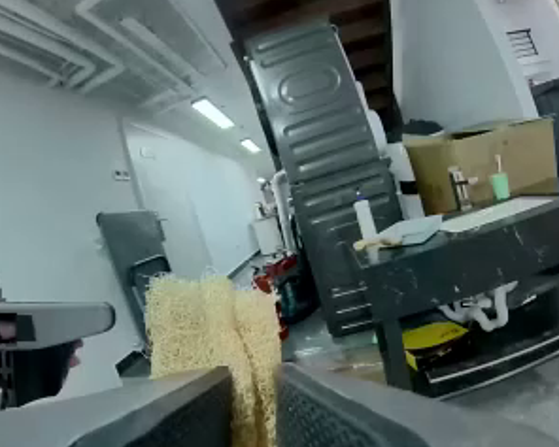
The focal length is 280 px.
Out of point 476,291 and point 418,27, which is closer in?

Point 476,291.

Depth difference? point 425,336 vs. point 359,410.

0.99 m.

Estimate depth: point 227,193.

4.87 m.

how far point 227,193 from point 359,410

4.93 m.

